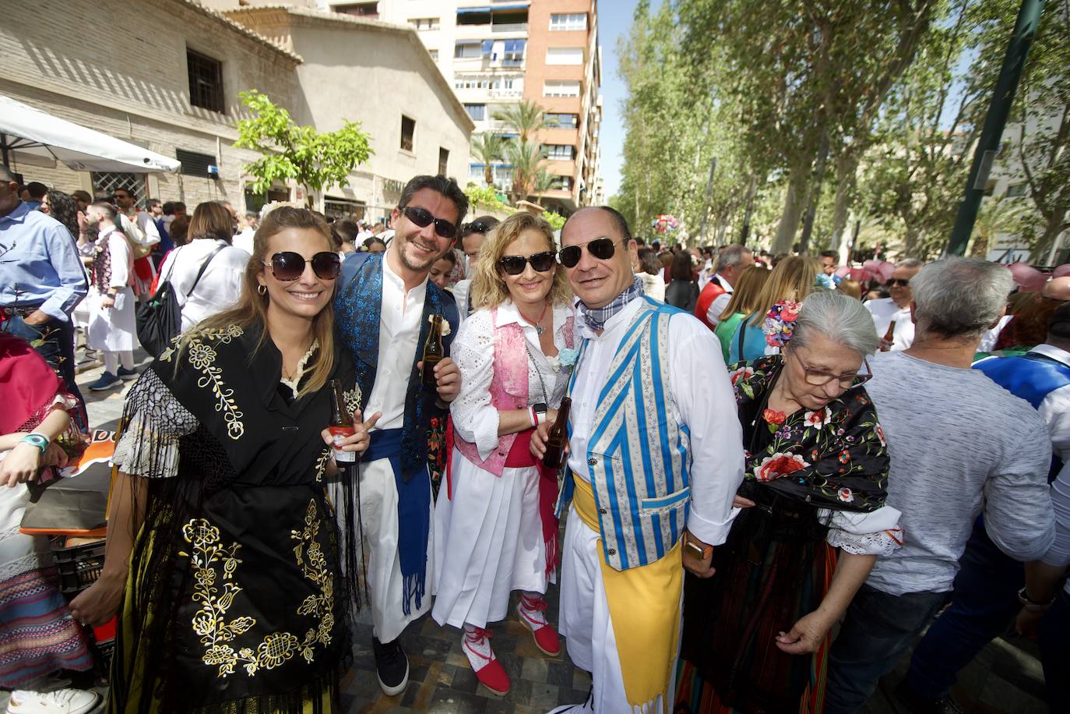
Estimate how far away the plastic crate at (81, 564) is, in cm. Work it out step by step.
Opposite edges: (68, 542), (68, 598)
Actual span ≈ 24.9 cm
Span in the image = 598 − 542 = 56 px
Focal length ≈ 440 px
Distance = focal length × actual span ÷ span in the image = 440 × 24.9 ÷ 56 = 195.6 cm
